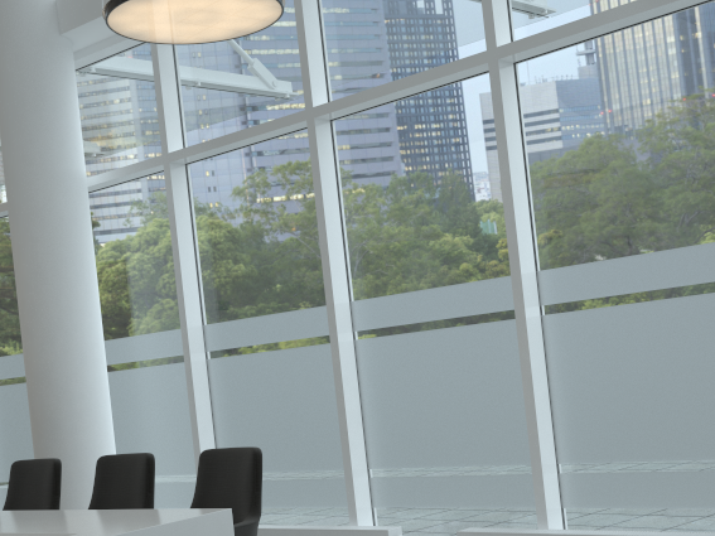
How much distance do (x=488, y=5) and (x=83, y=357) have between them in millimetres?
4298

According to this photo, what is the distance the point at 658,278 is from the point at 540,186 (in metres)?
1.00

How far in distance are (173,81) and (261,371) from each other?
8.21 feet

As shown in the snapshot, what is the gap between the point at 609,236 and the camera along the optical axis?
22.1ft

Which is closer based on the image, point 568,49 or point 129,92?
point 568,49

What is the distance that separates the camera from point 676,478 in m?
6.41

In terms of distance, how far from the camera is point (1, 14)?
30.4 ft

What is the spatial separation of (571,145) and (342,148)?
6.21 feet

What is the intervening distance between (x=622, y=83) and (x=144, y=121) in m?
4.41

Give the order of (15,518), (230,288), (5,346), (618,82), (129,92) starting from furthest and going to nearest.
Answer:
(5,346) → (129,92) → (230,288) → (618,82) → (15,518)

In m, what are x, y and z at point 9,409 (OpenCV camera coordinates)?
(-3.37, 1.37, 10.75)

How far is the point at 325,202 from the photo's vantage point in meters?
8.07

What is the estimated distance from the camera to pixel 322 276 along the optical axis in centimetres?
828

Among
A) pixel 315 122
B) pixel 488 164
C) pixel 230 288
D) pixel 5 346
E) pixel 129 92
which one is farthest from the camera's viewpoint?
pixel 5 346

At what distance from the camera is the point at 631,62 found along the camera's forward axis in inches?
261

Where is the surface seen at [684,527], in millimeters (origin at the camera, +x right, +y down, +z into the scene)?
(1897, 1505, 6380)

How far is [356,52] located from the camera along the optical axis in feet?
26.5

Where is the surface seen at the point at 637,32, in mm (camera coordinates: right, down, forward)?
(1620, -1356, 6612)

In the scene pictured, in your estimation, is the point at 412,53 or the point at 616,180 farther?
the point at 412,53

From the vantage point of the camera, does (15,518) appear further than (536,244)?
No

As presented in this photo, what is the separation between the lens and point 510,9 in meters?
7.22

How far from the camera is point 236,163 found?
29.1ft

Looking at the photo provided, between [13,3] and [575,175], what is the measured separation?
16.3ft
